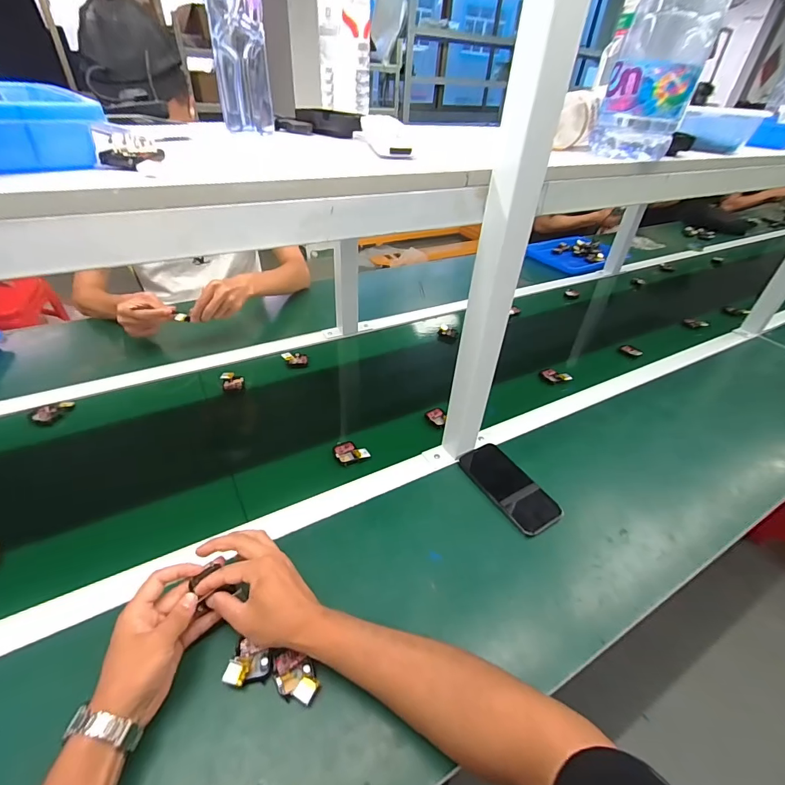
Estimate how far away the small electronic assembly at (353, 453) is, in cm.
65.4
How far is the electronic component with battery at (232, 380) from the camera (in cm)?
78.3
